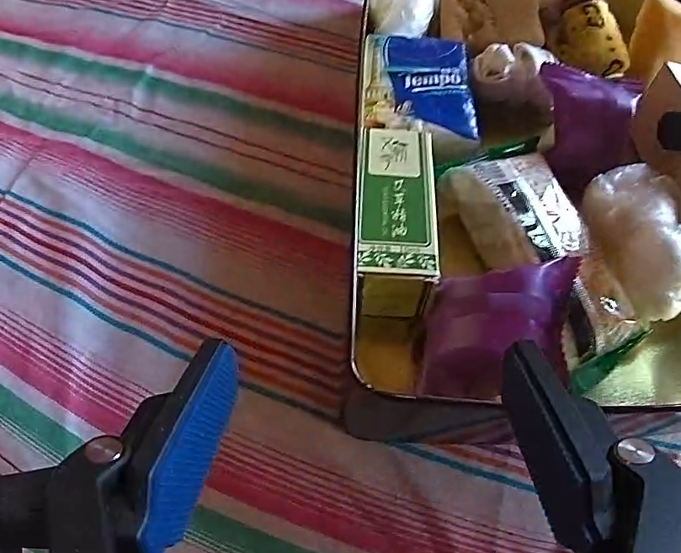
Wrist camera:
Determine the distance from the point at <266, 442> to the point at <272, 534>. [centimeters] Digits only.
3.3
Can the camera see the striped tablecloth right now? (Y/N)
Y.
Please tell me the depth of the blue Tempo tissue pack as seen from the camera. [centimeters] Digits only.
22.5
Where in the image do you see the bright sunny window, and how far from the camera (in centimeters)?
Not in view.
